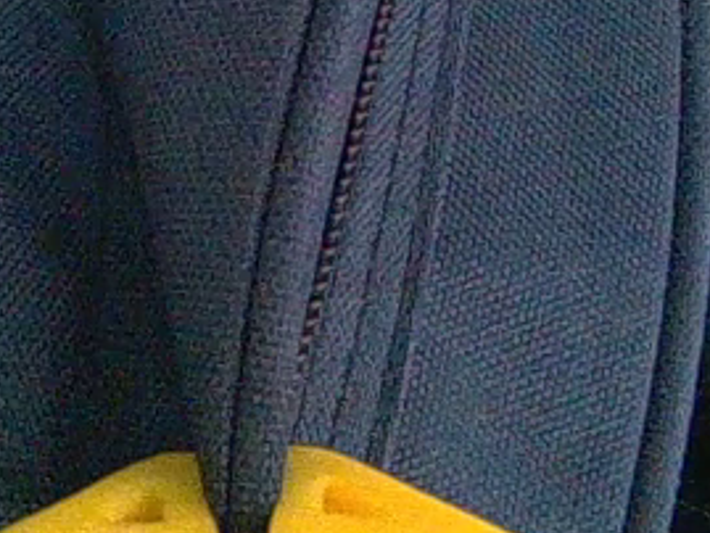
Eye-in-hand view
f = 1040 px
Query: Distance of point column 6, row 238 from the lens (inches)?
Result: 4.2 in.
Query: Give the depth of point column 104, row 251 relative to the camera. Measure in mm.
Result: 109 mm.
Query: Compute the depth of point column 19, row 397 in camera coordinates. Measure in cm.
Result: 10.8 cm.
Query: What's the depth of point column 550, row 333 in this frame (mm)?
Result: 119 mm.
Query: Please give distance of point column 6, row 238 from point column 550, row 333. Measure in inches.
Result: 2.3 in.
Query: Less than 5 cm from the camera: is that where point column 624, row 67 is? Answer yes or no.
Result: No.
